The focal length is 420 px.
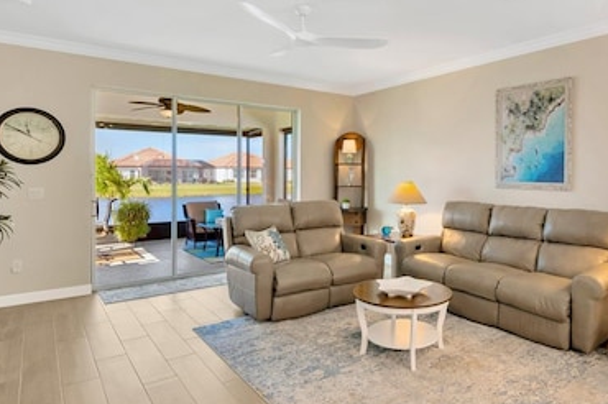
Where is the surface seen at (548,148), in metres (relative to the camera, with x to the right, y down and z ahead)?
(2.52, -0.55, 3.96)

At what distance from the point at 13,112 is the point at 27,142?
315mm

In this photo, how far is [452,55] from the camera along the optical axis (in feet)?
15.3

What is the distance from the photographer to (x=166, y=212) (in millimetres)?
6122

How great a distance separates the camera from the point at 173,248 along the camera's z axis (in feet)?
19.2

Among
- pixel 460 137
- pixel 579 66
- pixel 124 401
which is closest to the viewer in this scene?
pixel 124 401

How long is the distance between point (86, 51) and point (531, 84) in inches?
194

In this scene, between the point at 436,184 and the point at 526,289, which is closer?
the point at 526,289

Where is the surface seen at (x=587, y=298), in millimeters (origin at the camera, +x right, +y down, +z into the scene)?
(2119, 718, 2874)

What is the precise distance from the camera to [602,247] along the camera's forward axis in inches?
129

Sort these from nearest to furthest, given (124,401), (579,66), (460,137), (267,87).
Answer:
1. (124,401)
2. (579,66)
3. (460,137)
4. (267,87)

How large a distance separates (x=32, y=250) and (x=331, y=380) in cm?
374

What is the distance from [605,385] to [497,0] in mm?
2904

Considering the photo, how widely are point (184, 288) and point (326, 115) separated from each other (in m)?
3.25

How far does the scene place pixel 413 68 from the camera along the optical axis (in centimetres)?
535

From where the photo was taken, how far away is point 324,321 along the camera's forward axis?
396cm

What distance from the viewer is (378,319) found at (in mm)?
3891

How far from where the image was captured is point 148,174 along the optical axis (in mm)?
5900

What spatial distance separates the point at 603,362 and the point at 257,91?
5.17 m

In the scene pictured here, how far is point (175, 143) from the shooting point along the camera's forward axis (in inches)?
230

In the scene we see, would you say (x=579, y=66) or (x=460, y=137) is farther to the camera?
(x=460, y=137)

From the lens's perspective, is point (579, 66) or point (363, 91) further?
point (363, 91)

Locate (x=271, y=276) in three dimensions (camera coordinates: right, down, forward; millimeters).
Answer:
(-244, 663, 3969)
